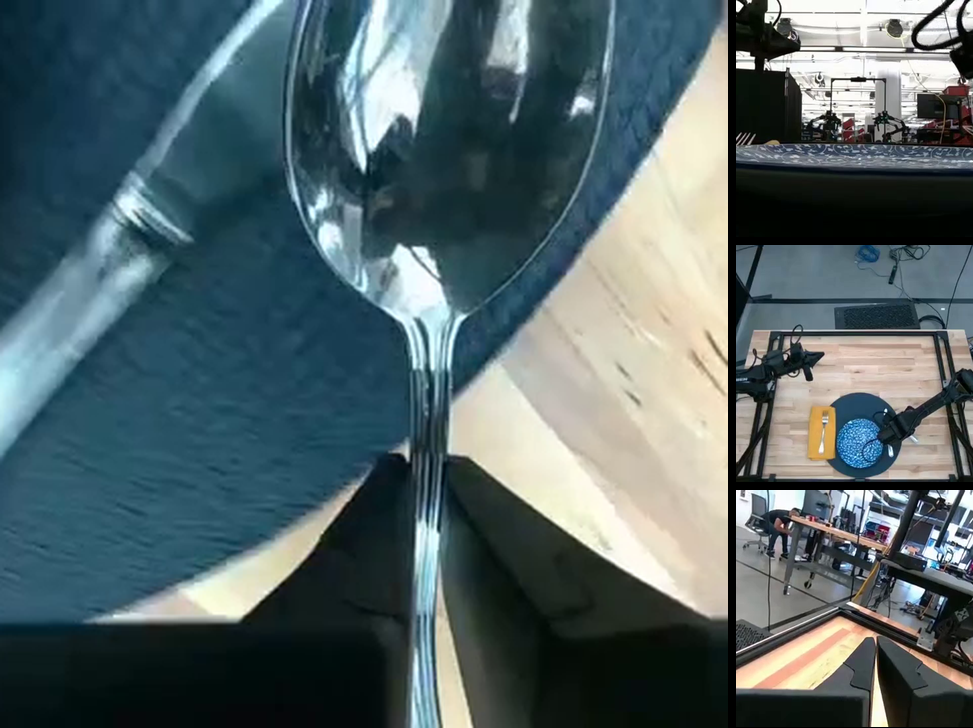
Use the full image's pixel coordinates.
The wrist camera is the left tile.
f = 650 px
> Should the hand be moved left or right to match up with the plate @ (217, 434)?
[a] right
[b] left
b
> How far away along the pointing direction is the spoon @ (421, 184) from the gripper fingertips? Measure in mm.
8 mm
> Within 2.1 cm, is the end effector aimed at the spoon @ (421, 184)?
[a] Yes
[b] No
b
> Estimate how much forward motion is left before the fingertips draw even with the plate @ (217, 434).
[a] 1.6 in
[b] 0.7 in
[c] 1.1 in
b
